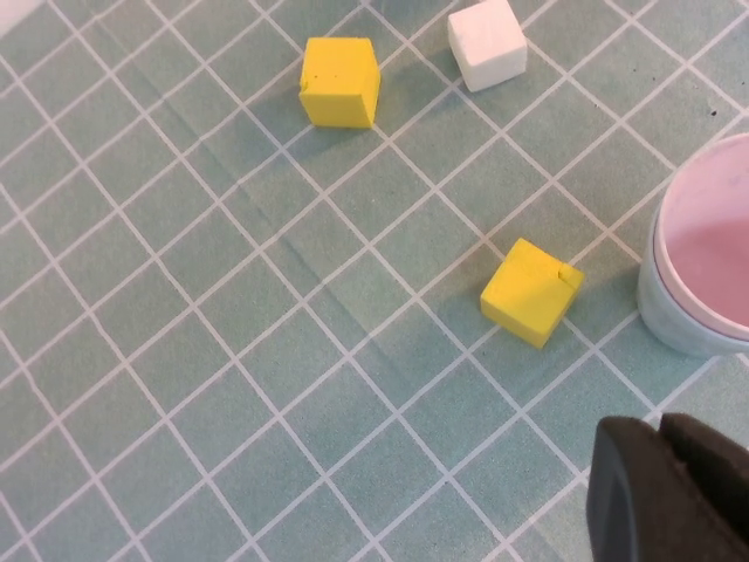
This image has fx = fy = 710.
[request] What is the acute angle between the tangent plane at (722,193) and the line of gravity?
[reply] 4°
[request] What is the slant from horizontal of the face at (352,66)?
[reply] 1°
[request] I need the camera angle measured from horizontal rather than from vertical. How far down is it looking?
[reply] 71°
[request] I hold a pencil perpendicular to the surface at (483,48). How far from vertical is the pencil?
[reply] 2°
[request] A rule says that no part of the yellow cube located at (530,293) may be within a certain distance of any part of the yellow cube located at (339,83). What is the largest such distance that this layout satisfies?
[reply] 4.5 inches
